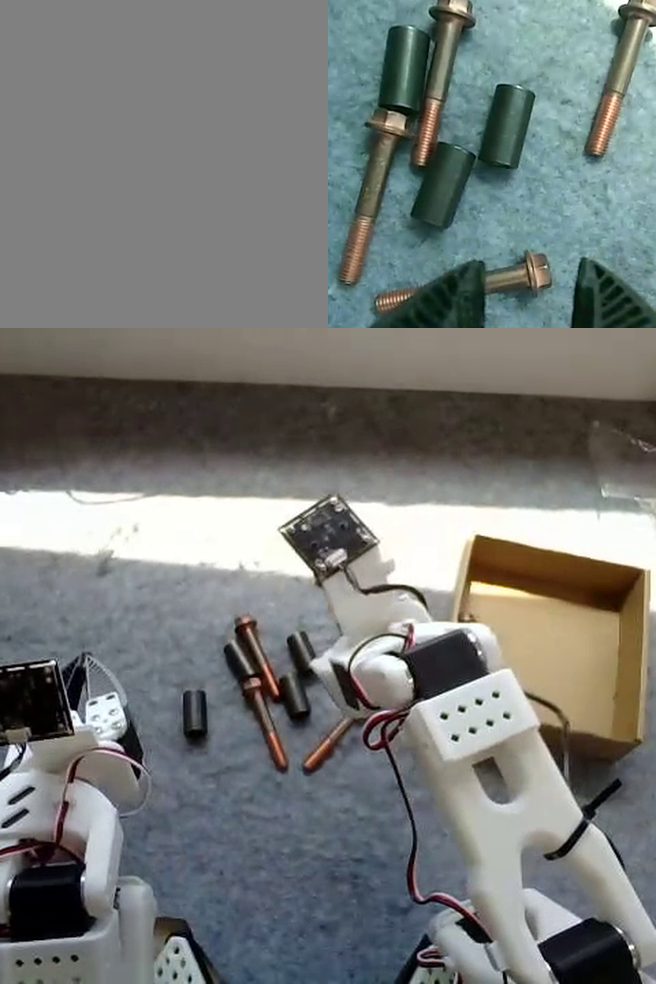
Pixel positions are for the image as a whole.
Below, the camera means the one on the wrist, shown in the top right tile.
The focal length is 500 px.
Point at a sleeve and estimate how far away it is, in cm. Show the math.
Position in the image: (445, 183)
Endpoints: (428, 224), (457, 146)
Apparent size = sqrt((457 - 428)^2 + (224 - 146)^2) = 83 px
True size ≈ 3.4 cm
Distance = focal length * true size / apparent size = 500 * 3.4 / 83 = 20.5 cm
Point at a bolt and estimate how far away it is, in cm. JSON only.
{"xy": [622, 71], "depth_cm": 22.2}
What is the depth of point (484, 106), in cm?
22.5
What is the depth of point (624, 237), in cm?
22.7
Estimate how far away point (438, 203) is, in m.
0.205
